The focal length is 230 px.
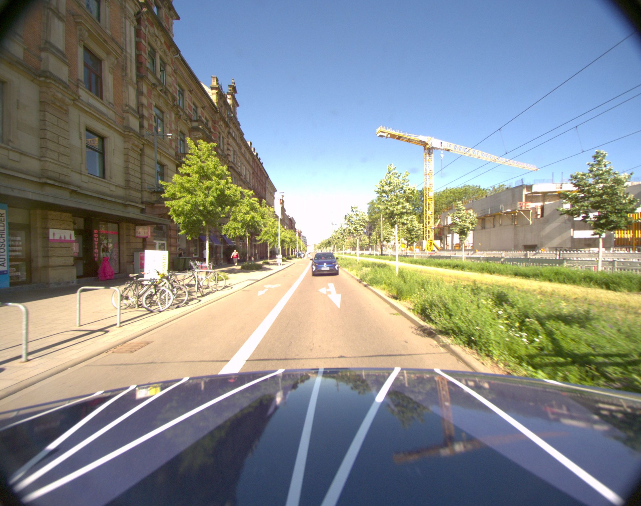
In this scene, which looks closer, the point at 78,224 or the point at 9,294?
the point at 9,294

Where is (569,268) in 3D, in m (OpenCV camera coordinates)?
(13.85, 0.71, 12.59)

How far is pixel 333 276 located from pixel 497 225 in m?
37.1

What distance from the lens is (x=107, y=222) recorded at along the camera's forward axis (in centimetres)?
1192

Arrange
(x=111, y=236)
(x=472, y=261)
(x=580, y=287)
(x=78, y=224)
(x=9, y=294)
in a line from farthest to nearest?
(x=472, y=261) > (x=111, y=236) > (x=78, y=224) > (x=580, y=287) > (x=9, y=294)

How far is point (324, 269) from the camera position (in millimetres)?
14247

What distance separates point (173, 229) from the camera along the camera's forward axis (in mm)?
16640

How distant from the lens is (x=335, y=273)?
15971 mm

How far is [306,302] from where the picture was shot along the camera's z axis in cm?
772

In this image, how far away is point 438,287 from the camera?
23.4 ft

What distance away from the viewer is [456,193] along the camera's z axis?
74513 millimetres

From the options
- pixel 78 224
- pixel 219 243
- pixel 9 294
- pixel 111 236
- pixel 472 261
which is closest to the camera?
pixel 9 294

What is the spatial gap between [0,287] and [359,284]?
43.3ft

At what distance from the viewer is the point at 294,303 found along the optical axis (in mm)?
7639

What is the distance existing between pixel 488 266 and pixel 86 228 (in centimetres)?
2380

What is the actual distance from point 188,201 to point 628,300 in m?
17.3

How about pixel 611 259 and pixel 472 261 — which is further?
pixel 472 261

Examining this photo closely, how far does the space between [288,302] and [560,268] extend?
14555 mm

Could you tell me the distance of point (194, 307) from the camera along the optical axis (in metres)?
7.19

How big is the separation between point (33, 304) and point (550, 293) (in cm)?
1800

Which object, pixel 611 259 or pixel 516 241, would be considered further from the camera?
pixel 516 241

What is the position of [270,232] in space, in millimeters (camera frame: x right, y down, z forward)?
(-6767, -2983, 29487)

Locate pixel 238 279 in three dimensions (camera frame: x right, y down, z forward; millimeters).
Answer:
(-5211, 1461, 14040)
